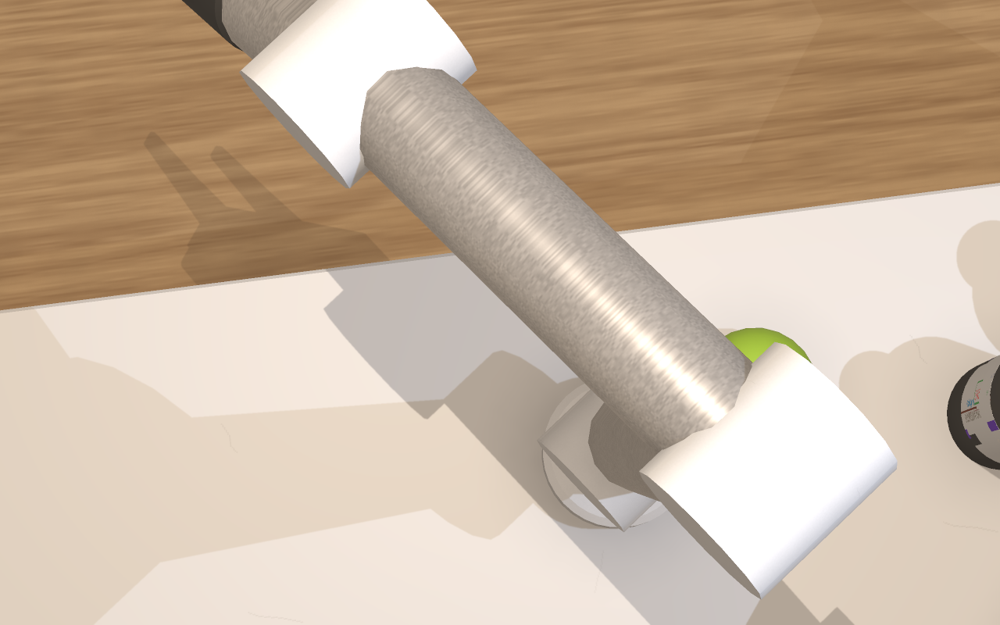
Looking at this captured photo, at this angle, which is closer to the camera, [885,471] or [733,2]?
[885,471]

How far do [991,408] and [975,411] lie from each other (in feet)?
0.129

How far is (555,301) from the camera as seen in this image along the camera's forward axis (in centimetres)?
86.2

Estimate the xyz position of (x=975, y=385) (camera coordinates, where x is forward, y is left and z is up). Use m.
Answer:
(1.251, -0.246, -0.038)

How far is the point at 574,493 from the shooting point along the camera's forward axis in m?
1.279

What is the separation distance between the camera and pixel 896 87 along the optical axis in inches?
83.04

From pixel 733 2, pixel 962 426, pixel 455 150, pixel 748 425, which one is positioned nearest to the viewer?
pixel 748 425

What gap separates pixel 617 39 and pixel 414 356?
84.7 cm

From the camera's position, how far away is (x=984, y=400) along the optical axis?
121.8 centimetres

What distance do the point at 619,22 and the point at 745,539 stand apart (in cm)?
133.7

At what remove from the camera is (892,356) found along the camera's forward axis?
1323 millimetres

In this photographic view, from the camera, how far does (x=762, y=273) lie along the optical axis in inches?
52.30

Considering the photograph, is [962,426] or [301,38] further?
[962,426]

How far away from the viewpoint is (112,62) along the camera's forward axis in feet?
6.921

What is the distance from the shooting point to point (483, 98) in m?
2.107

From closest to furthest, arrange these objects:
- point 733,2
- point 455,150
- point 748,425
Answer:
point 748,425 → point 455,150 → point 733,2

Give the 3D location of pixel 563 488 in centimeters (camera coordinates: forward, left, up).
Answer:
(128.0, -3.4, -9.3)

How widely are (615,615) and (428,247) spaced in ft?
2.705

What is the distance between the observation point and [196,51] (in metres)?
2.111

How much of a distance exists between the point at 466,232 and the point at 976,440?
1.559 feet

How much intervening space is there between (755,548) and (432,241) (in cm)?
128.6

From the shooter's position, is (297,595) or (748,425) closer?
(748,425)

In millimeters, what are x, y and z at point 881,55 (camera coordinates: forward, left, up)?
(2112, -334, 225)
